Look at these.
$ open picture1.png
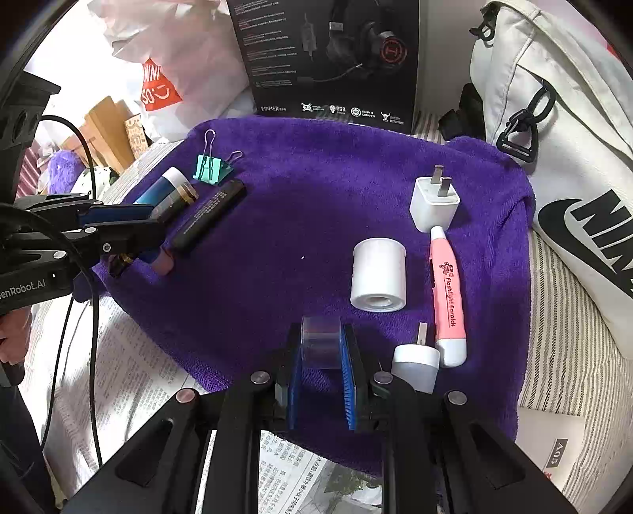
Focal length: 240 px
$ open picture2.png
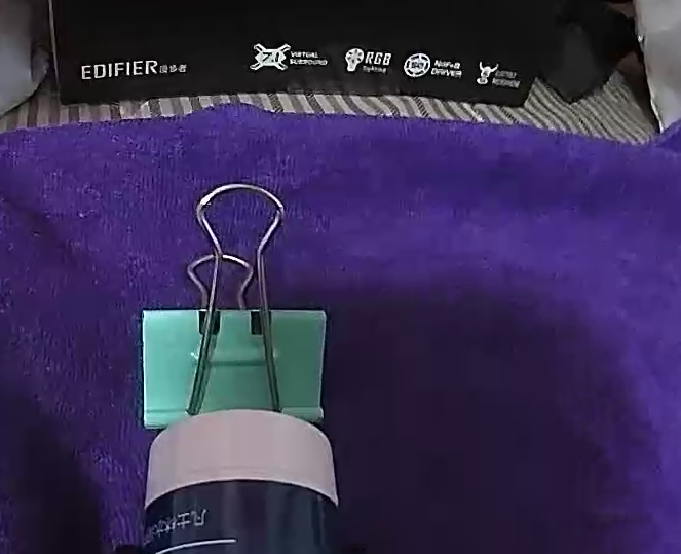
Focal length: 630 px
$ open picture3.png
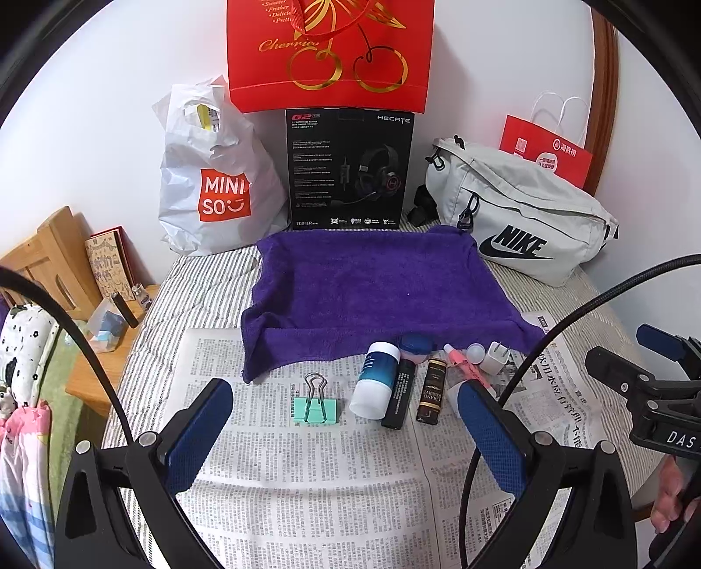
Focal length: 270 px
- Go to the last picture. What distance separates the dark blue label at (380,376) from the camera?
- The distance from the camera to the dark blue label at (380,376) is 24.9 cm.
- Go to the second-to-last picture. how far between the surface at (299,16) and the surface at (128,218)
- Between the surface at (299,16) and the surface at (128,218), the distance is 11.6 cm.
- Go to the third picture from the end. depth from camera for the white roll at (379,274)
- In camera coordinates, the white roll at (379,274) has a depth of 11.4 cm.
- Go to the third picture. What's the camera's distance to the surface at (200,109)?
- Looking through the camera, the surface at (200,109) is about 23.8 cm away.
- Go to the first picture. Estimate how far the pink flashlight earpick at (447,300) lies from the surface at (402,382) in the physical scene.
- Between the surface at (402,382) and the pink flashlight earpick at (447,300), the distance is 6.3 cm.
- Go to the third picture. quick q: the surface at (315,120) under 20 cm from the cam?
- Nope
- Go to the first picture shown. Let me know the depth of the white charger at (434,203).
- The image puts the white charger at (434,203) at a depth of 13.3 cm.
